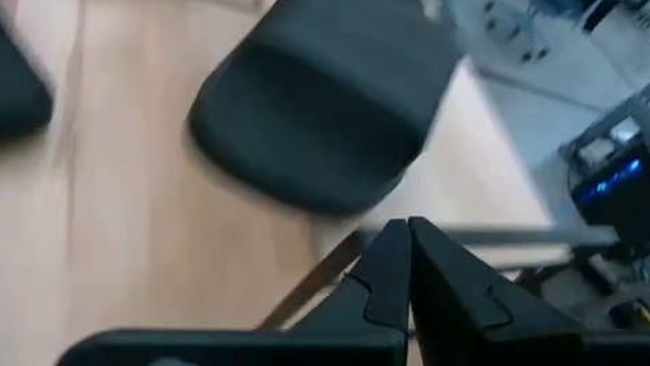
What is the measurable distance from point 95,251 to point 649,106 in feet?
8.797

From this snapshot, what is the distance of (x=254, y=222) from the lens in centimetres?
37.0

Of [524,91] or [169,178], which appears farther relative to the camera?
[524,91]

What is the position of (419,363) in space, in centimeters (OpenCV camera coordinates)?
(7.9, 15.0, 37.3)

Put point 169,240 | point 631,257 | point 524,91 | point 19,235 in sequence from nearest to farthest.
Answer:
point 19,235 → point 169,240 → point 631,257 → point 524,91

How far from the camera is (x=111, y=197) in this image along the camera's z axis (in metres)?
0.326

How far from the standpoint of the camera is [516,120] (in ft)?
8.093

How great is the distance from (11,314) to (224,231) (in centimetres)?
13.6

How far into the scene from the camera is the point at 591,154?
2.479 meters

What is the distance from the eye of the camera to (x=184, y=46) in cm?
43.7

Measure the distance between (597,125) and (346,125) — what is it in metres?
2.727

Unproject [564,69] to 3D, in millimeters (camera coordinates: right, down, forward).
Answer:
(1847, -874, 3246)

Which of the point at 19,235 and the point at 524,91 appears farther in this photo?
the point at 524,91

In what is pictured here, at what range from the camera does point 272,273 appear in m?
0.354

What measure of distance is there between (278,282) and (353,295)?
0.966ft

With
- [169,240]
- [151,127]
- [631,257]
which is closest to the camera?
[169,240]

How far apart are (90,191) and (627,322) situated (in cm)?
255.9

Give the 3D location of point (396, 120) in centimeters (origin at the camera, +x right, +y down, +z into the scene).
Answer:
(3.5, -3.1, 21.7)

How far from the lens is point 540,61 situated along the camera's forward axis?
3103 millimetres

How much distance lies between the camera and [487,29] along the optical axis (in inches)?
115.78

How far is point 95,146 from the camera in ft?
1.114

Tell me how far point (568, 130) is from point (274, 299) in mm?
2937

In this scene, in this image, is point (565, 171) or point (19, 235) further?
point (565, 171)
